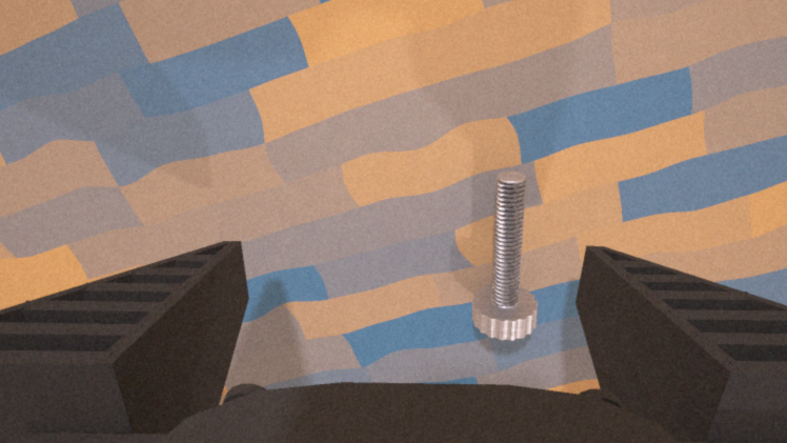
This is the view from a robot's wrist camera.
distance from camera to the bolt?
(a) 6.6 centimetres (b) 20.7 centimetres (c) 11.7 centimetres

c

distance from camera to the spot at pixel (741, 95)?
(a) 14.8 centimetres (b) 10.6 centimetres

b

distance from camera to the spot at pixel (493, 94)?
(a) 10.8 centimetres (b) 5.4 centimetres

a

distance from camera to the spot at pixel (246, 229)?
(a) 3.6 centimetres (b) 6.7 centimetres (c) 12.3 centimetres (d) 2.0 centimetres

c

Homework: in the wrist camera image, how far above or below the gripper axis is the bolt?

down by 1.2 centimetres

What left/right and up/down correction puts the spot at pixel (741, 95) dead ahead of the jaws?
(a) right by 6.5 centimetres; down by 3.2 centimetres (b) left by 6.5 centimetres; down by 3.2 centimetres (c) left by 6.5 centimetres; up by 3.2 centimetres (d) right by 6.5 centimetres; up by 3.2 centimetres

d

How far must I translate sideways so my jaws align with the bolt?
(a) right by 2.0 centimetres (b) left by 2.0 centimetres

a

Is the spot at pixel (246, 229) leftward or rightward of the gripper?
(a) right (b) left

b

